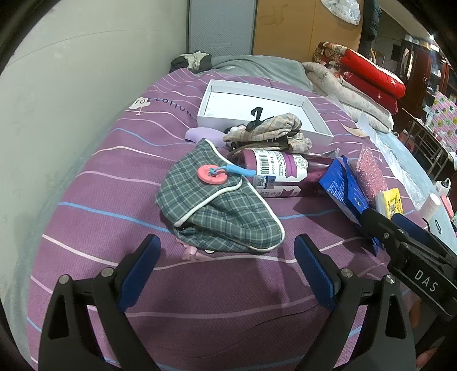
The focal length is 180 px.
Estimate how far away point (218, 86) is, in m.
0.399
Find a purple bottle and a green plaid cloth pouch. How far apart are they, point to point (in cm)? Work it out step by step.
Purple bottle: pixel (286, 171), depth ≈ 18.0 cm
Green plaid cloth pouch: pixel (220, 205), depth ≈ 12.5 cm
Gap in the image plane ≈ 7.4 cm
Depth gap = 18.0 - 12.5 = 5.5 cm
Distance = √(gap in the image plane² + depth gap²) = √(7.4² + 5.5²) = 9.2 cm
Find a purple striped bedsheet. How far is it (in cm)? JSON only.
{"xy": [94, 200], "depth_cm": 13.6}
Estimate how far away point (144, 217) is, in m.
0.142
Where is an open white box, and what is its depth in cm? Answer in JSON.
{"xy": [217, 108], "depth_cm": 36.3}
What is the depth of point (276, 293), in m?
0.108
